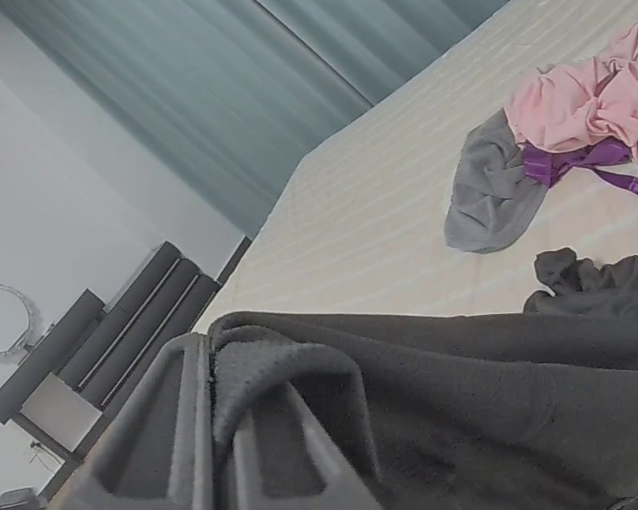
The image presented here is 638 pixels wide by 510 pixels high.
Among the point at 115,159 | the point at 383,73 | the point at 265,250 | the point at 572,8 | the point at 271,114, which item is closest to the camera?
the point at 572,8

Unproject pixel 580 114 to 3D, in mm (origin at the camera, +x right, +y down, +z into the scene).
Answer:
(343, -153, 481)

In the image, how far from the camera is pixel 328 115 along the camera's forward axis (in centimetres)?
205.9

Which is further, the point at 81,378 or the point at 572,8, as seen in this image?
the point at 81,378

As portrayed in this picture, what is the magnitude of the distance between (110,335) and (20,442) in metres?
1.00

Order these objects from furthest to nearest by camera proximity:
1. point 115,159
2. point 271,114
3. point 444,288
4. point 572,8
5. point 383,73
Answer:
point 115,159 → point 271,114 → point 383,73 → point 572,8 → point 444,288

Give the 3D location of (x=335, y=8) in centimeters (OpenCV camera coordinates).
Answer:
(12.0, -103.8, 157.9)

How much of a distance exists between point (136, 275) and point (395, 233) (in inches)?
90.36

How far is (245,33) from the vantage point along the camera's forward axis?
1.81 metres

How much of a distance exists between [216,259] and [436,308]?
259.0cm

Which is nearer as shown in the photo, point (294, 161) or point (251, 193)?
point (294, 161)

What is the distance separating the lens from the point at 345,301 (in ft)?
2.81

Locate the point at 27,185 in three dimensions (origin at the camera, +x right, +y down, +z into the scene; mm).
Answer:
(-2120, -409, 2488)

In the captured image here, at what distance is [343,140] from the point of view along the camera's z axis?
1.62 m

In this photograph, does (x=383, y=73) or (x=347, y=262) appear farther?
(x=383, y=73)

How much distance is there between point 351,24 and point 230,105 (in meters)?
0.91

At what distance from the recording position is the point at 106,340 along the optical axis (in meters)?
2.45

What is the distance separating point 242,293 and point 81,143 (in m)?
2.07

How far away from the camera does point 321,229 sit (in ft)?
3.93

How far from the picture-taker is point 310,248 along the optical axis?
1.17 m

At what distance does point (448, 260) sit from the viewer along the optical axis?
69.7cm

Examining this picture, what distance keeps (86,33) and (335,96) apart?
1747 mm

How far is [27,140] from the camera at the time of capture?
2.51 metres
